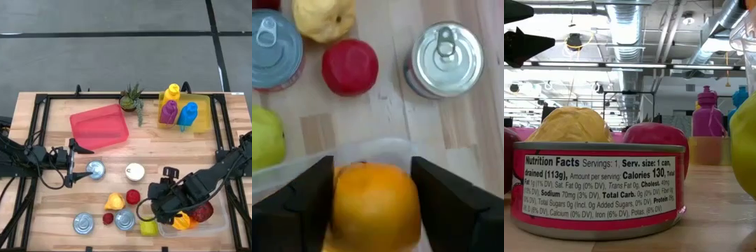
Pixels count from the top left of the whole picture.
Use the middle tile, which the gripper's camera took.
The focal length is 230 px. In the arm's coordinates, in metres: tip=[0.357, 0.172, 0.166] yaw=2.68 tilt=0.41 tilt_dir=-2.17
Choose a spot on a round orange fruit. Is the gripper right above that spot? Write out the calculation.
Round orange fruit: at (374, 205)
Where the gripper would land: (372, 165)
Gap right in the image ~ -0.003 m
Gap up in the image ~ -0.012 m
Image right, in the arm's axes = (cos(yaw), sin(yaw)) = (cos(2.68), sin(2.68)) = (-0.895, 0.445)
Image up, in the arm's axes = (-sin(yaw), cos(yaw)) = (-0.445, -0.895)
Move = gap right * image right + gap up * image up = -0.003 * (-0.895, 0.445) + (-0.012) * (-0.445, -0.895) = (0.008, 0.009) m
New position = tip + move = (0.357, 0.172) + (0.008, 0.009) = (0.365, 0.181) m
Length of the move = sqrt(0.008**2 + 0.009**2) = 0.012 m
Lined up (within 0.02 m)? 0.012 < 0.02, so yes
